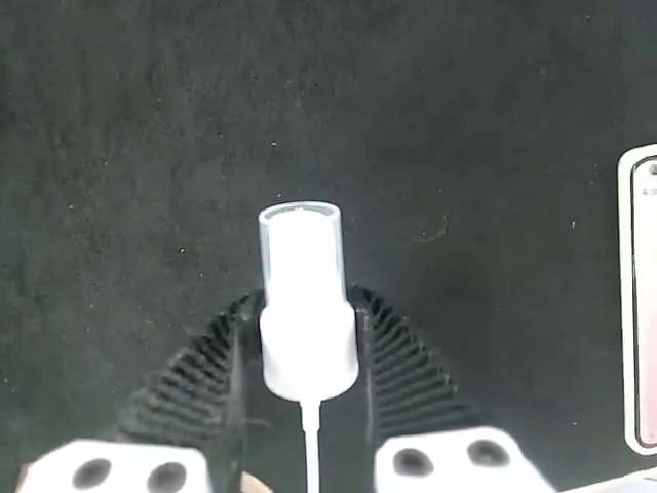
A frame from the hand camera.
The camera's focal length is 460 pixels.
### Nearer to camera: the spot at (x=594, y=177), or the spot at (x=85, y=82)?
the spot at (x=85, y=82)

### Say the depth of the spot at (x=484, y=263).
8.6 in

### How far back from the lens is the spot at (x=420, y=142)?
8.0 in

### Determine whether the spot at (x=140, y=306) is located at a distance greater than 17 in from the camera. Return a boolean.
false

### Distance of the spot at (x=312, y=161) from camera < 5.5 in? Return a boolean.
false

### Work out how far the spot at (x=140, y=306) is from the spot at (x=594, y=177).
8.4 in

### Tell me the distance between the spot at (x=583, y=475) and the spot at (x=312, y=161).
8.6 in

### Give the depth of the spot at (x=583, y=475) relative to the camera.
9.8 in

